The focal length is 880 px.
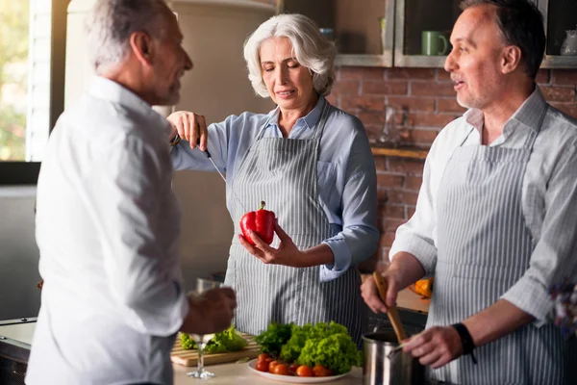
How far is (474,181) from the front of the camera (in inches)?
89.9

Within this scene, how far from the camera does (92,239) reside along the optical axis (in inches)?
64.1

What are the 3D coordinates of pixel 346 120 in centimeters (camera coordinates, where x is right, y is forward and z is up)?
(19, 291, 24)

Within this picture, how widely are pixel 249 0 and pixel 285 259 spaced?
227 centimetres

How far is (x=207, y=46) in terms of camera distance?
4309 millimetres

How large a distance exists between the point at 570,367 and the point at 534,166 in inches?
20.6

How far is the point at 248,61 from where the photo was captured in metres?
2.99

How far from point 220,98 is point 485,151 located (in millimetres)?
2300

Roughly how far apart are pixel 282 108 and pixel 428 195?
0.70 meters

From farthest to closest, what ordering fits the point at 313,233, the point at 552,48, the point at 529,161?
the point at 552,48
the point at 313,233
the point at 529,161

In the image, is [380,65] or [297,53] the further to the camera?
[380,65]

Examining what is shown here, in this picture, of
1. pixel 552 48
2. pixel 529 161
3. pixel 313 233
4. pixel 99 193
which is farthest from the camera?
pixel 552 48

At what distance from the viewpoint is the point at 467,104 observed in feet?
7.47

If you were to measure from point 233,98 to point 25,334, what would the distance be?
84.5 inches

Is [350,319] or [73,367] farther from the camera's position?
[350,319]

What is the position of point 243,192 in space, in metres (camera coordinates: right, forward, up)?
(-0.15, 2.97, 0.00)

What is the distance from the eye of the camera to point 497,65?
2240mm

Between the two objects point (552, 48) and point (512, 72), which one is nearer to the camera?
point (512, 72)

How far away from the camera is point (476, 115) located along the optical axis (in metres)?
2.38

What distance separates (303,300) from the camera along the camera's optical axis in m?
2.83

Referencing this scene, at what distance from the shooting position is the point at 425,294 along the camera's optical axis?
4.07 m

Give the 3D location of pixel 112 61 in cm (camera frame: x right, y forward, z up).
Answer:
(-34, 170, 25)

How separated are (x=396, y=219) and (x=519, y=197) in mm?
2496
